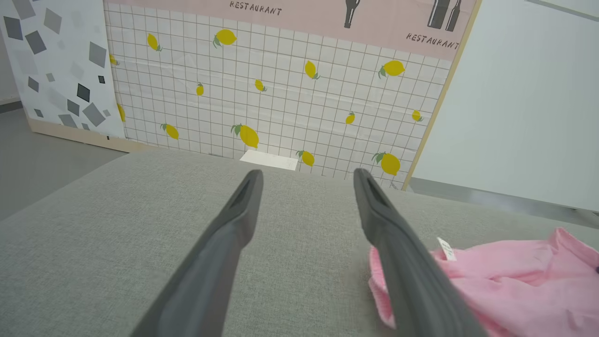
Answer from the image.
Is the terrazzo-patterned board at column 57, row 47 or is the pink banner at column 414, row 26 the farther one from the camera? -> It's the terrazzo-patterned board.
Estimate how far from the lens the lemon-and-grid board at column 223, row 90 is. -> The lemon-and-grid board at column 223, row 90 sits about 86.9 cm away.
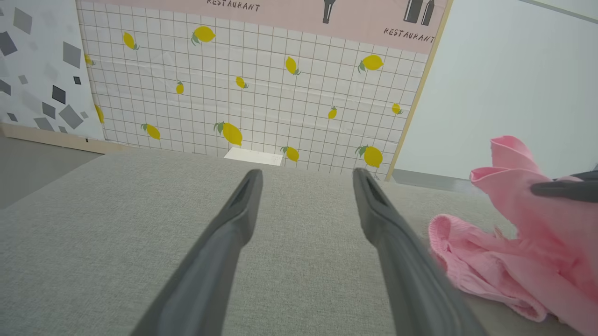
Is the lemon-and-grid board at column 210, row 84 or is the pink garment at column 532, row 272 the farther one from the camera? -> It's the lemon-and-grid board.
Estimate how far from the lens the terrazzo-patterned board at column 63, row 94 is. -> The terrazzo-patterned board at column 63, row 94 sits about 90.3 cm away.
